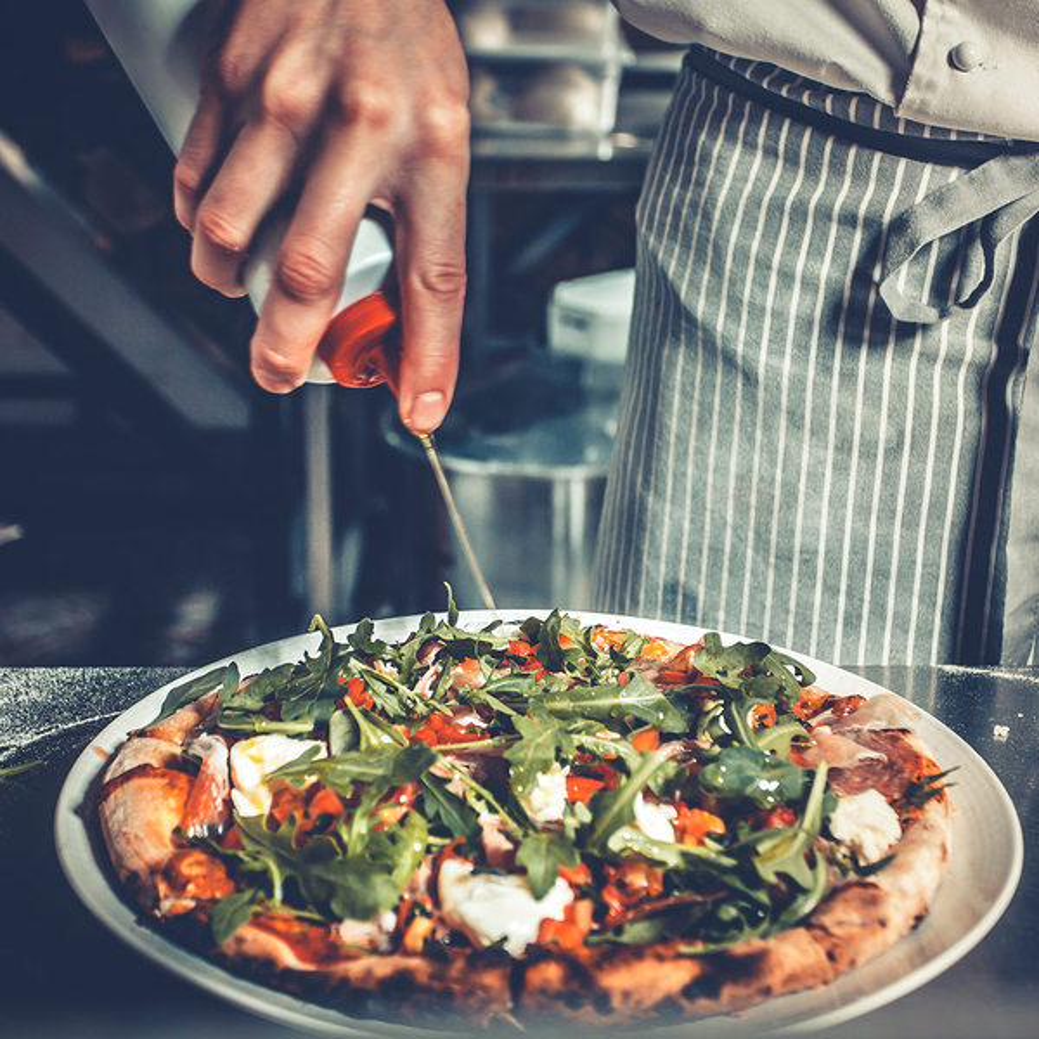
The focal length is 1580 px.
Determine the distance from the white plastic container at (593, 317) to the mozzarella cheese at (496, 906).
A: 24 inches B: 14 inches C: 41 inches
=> C
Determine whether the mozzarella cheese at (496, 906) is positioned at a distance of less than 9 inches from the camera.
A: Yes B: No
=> B
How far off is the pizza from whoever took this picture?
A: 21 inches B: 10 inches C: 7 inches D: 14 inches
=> A
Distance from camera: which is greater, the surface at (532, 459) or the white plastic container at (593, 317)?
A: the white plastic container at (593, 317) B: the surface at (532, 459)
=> A
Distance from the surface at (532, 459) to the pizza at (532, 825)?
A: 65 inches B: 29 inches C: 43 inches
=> B
